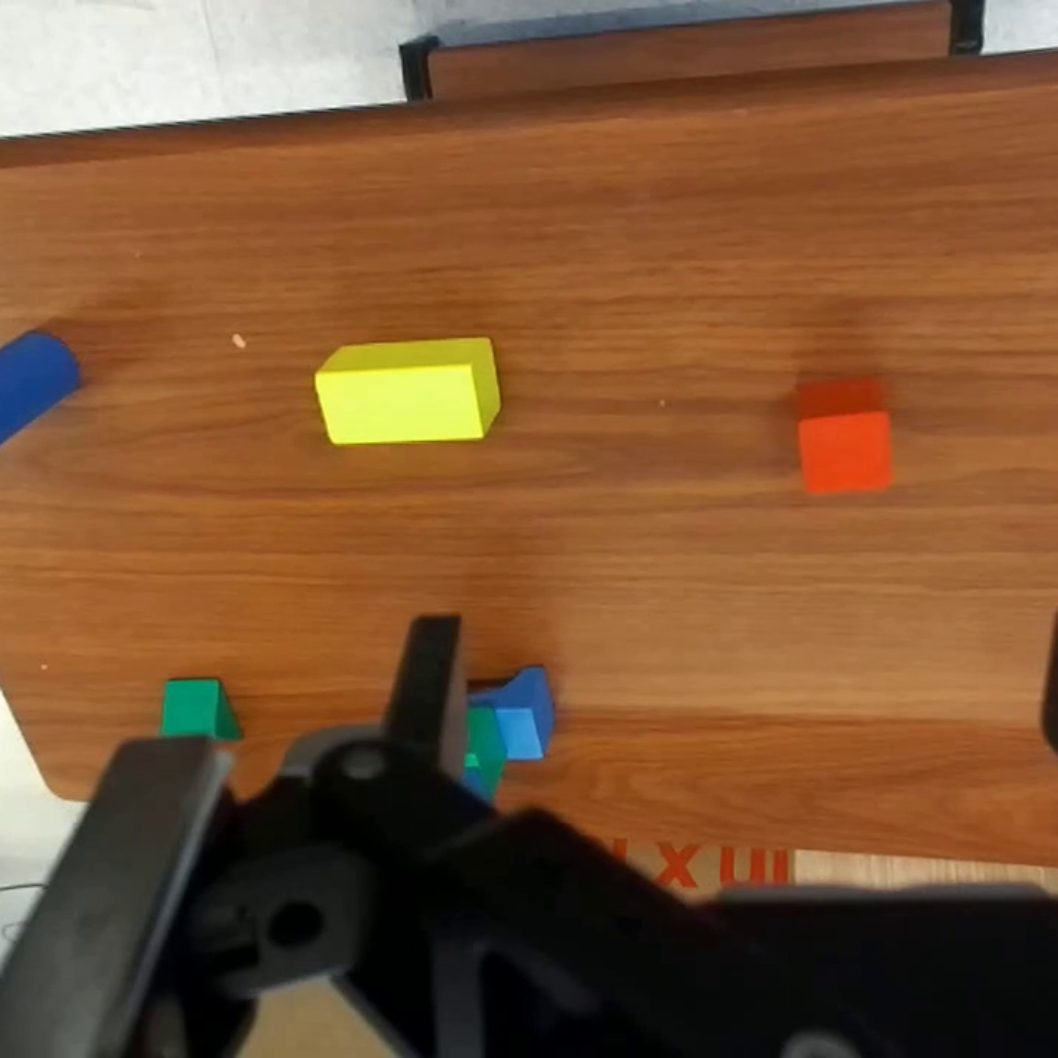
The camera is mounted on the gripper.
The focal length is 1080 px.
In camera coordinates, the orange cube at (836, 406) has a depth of 37.6 centimetres.
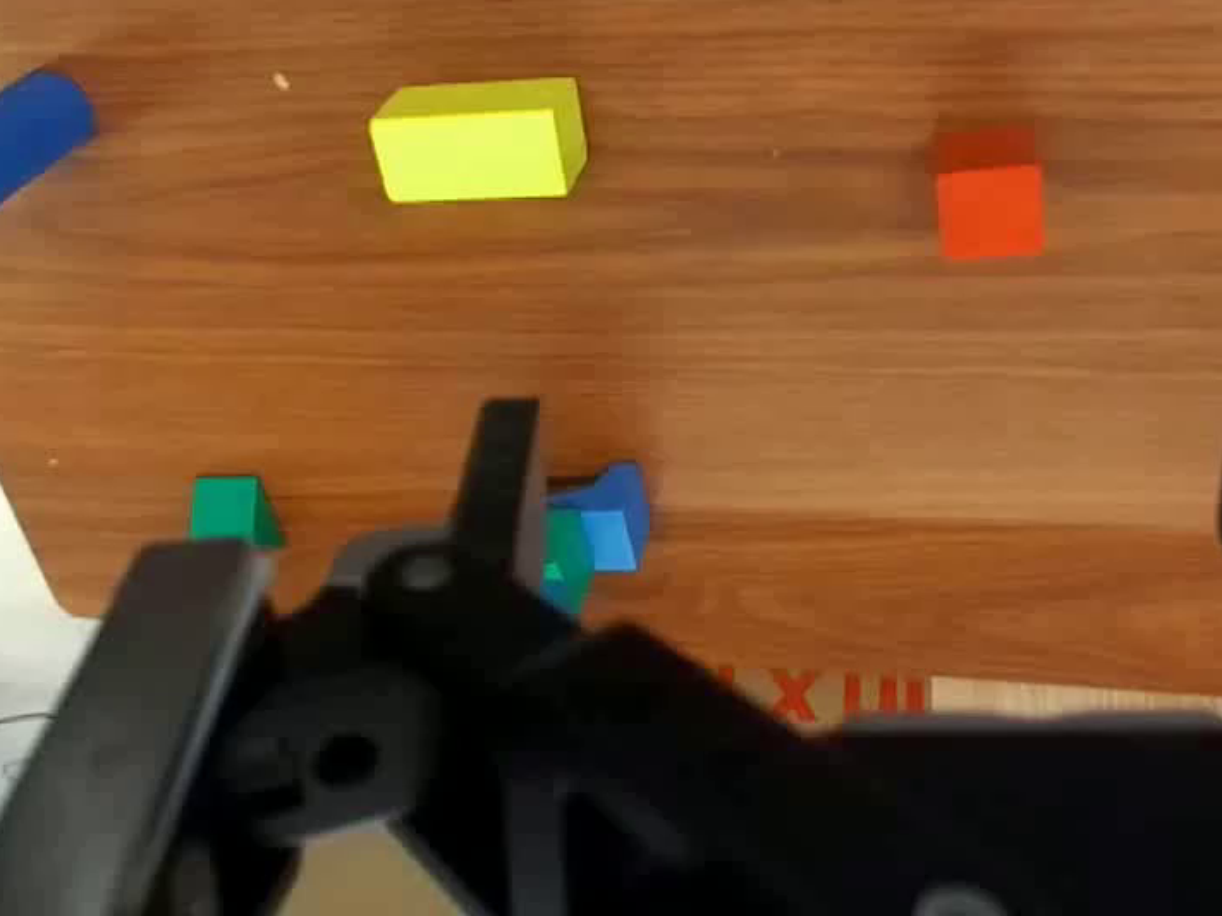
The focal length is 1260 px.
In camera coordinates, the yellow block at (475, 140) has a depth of 38.6 centimetres.
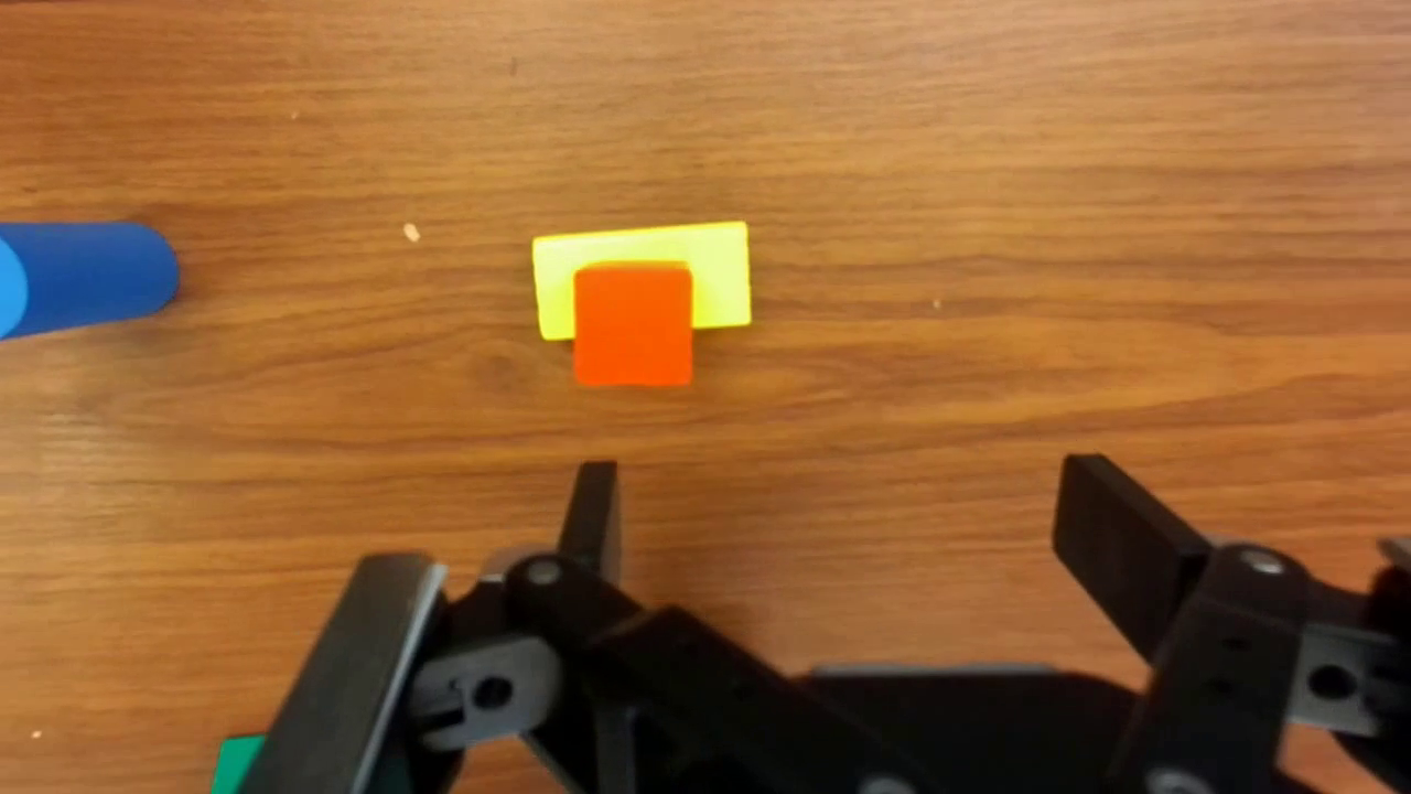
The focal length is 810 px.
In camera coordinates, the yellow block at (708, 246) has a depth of 22.5 centimetres.
